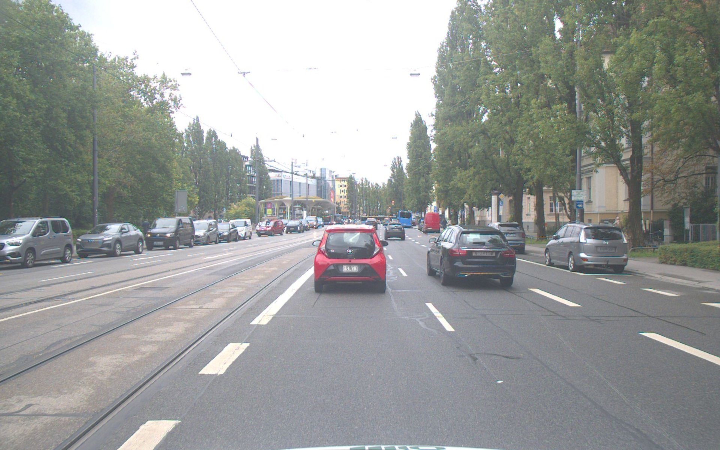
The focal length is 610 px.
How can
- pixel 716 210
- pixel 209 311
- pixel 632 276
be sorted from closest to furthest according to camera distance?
pixel 209 311, pixel 632 276, pixel 716 210

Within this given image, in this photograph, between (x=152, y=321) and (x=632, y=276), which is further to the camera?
(x=632, y=276)

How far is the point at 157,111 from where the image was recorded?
69646mm

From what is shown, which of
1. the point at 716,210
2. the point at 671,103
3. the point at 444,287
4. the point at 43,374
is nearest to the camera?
the point at 43,374

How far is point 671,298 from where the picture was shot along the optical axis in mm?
13070

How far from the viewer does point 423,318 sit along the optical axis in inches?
386

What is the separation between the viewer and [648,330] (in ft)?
29.6

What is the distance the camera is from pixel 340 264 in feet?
41.8

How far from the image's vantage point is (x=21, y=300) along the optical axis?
12.0m

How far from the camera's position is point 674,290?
48.4 ft

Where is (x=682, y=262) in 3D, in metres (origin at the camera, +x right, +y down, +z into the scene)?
(11.27, 1.40, 21.55)

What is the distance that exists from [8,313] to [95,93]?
1384 inches

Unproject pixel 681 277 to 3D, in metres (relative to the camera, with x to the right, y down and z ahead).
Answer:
(9.10, 1.55, 17.47)

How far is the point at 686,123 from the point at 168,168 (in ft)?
195

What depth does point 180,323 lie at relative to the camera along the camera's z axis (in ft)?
29.9

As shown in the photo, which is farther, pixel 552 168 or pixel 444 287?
pixel 552 168

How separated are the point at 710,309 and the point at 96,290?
505 inches

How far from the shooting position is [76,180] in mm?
40877

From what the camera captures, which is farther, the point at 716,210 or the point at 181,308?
the point at 716,210

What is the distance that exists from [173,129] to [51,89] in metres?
28.5

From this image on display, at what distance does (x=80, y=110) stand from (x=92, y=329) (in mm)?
35950

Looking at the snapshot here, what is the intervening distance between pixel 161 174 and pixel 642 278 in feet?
199

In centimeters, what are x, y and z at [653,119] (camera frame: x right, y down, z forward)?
(1055, -358, 2222)
